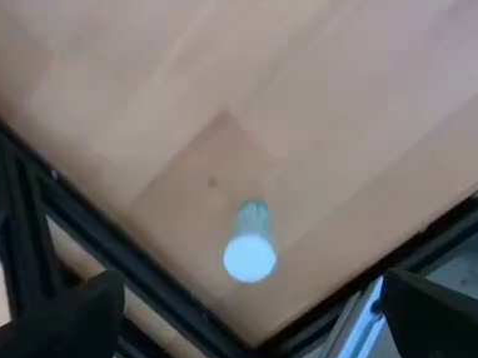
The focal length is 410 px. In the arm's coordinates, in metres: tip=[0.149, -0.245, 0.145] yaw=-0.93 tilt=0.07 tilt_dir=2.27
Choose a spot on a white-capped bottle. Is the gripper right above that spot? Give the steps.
White-capped bottle: at (248, 245)
Going straight down, the gripper lands at: (246, 164)
Gap right in the picture ~ 0.001 m
Gap up in the picture ~ -0.028 m
Picture right, in the arm's axes = (cos(yaw), sin(yaw)) = (cos(-0.93), sin(-0.93)) = (0.598, -0.802)
Picture up, in the arm's axes = (-sin(yaw), cos(yaw)) = (0.802, 0.598)
Move = gap right * picture right + gap up * picture up = 0.001 * (0.598, -0.802) + (-0.028) * (0.802, 0.598) = (-0.022, -0.018) m
Goal = tip + move = (0.149, -0.245) + (-0.022, -0.018) = (0.127, -0.263) m
Distance to move = sqrt((-0.022)**2 + (-0.018)**2) = 0.028 m
Lined up (within 0.02 m)? 0.028 >= 0.02, so no
